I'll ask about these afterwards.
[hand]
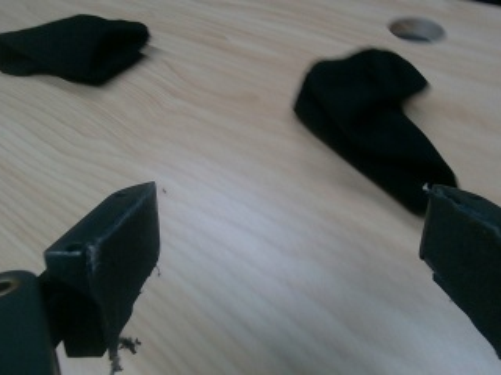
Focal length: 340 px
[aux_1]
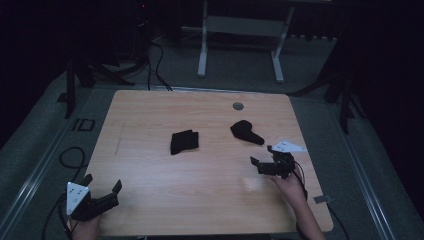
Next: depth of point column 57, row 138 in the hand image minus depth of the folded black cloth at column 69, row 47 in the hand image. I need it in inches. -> -1.4
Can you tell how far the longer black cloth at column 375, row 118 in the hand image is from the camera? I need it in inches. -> 7.4
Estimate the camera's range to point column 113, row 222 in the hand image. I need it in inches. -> 2.9
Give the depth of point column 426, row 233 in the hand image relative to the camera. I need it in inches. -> 3.6
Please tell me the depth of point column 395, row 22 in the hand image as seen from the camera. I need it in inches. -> 12.5
